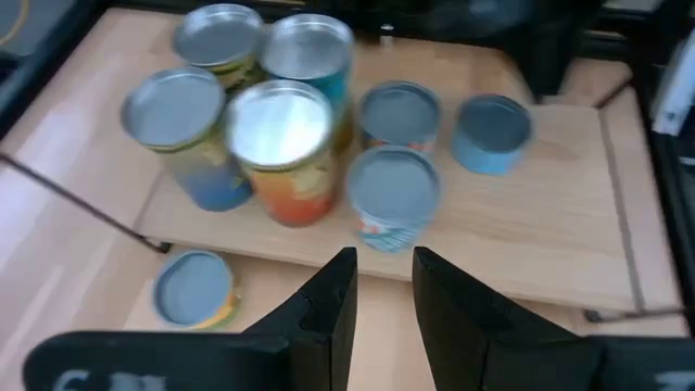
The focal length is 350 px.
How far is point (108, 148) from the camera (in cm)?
39.4
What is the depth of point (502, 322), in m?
0.062
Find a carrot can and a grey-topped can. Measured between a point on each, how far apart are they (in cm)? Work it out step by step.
Carrot can: pixel (278, 125), depth ≈ 22.3 cm
Grey-topped can: pixel (394, 184), depth ≈ 25.3 cm
Gap across the image ≈ 8.5 cm
Depth gap = 25.3 - 22.3 = 3.0 cm
Straight-line distance = sqrt(gap across the image^2 + depth gap^2) = sqrt(8.5^2 + 3.0^2) = 9.0 cm
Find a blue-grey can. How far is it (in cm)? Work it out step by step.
Pixel: (172, 109)
Edge pixels: (147, 79), (251, 188)
Size in the image = sqrt((251 - 147)^2 + (188 - 79)^2) = 151 px
Physical size ≈ 10.8 cm
Distance from the camera = focal length * physical size / size in the image = 350 * 10.8 / 151 = 25.0 cm
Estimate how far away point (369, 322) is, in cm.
30.2
